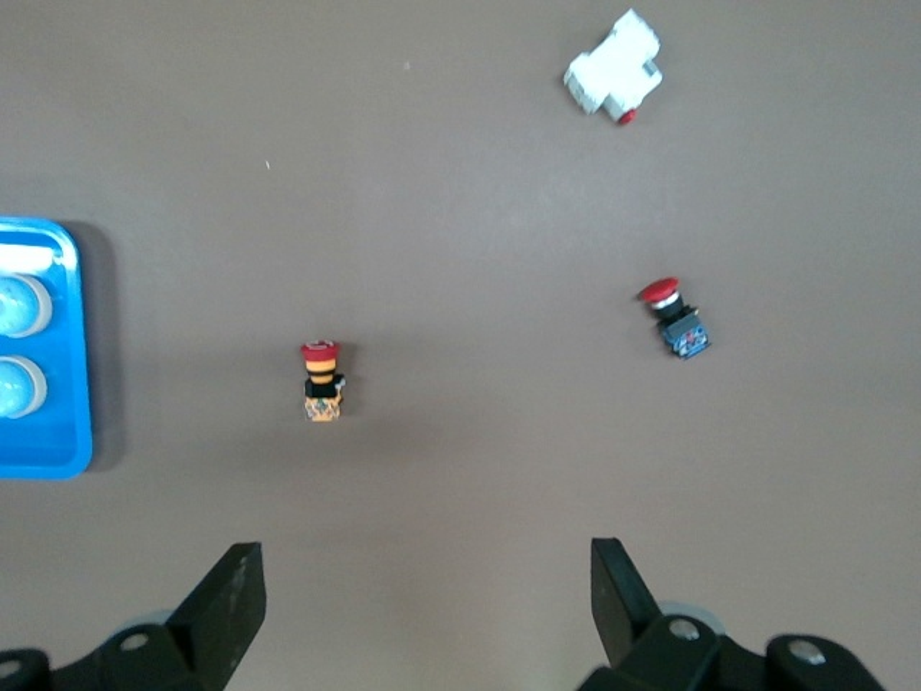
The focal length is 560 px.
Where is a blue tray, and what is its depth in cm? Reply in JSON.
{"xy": [46, 445], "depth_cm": 59.6}
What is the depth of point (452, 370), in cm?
58.2
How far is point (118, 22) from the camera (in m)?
0.529
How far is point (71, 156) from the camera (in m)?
0.550
